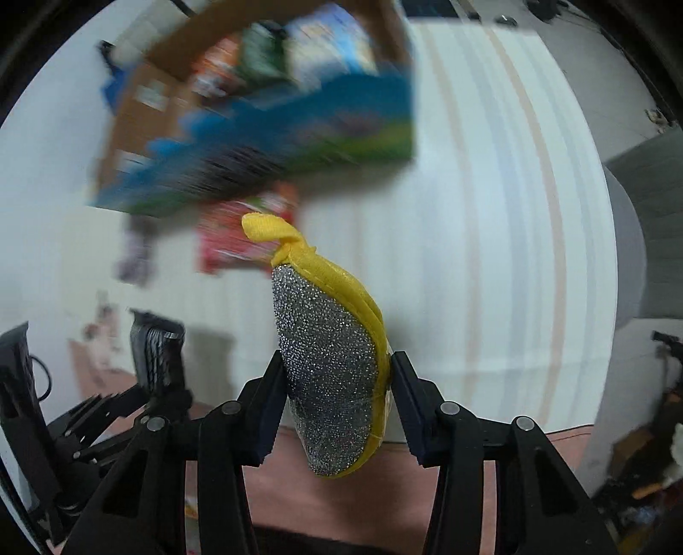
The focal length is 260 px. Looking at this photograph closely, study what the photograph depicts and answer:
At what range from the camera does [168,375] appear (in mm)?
137

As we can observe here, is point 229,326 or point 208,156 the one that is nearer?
point 208,156

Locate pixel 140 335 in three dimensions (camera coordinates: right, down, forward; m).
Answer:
(-0.126, 0.030, 0.129)

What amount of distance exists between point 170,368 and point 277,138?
16.8 centimetres

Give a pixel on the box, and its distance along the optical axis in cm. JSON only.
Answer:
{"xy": [255, 140], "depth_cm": 15.2}

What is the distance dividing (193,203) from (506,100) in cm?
35.0

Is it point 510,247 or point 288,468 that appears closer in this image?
point 510,247

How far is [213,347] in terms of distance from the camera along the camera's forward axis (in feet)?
0.840

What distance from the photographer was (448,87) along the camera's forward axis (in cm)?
18.0

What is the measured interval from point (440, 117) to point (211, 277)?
0.272m

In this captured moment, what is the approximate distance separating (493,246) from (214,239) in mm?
237

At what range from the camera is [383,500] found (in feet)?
0.684

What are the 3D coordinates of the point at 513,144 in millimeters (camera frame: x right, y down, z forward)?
(151, -125, 167)

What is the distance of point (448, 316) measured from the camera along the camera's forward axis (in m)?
0.192

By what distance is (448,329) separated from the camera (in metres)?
0.192

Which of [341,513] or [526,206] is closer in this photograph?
[526,206]

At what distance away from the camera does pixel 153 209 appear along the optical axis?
0.815 ft

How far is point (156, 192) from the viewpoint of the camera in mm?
202
